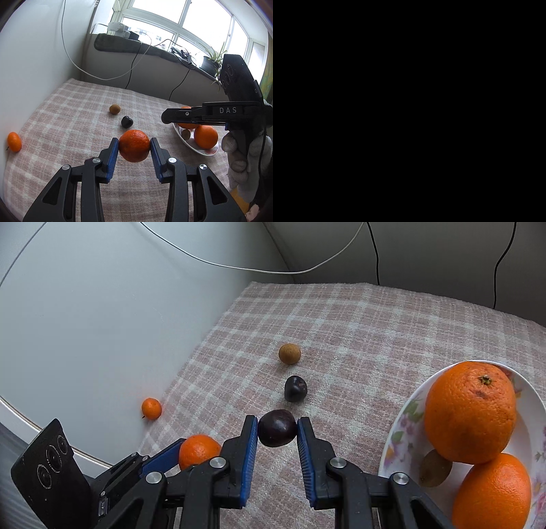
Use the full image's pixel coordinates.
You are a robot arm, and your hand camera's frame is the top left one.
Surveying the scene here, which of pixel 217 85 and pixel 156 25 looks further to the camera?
pixel 156 25

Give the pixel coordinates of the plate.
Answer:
[193, 148]

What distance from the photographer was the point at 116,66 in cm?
44.8

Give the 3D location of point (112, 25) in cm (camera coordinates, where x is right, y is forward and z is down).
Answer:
(-10.8, 37.4, -43.6)

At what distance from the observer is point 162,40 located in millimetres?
1015

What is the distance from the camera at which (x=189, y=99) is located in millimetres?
574

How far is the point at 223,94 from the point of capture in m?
0.575

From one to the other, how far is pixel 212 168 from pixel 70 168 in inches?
12.14

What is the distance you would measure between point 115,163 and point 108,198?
3.04 inches

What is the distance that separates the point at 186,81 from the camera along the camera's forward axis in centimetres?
50.9

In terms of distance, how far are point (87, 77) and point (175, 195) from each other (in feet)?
1.829

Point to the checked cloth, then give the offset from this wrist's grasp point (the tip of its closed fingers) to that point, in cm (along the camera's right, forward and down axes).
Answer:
(68, 119), offset (-14.7, 7.0, -2.1)

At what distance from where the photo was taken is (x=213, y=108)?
0.279 ft

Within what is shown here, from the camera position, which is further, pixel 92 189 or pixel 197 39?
pixel 197 39

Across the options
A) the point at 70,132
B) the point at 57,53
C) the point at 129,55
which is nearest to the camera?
the point at 70,132

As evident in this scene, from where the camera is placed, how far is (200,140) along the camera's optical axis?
0.738 ft

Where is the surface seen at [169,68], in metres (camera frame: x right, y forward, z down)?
(0.175, 0.463, -0.225)

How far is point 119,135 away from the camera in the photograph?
21.6cm

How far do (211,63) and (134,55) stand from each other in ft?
1.683
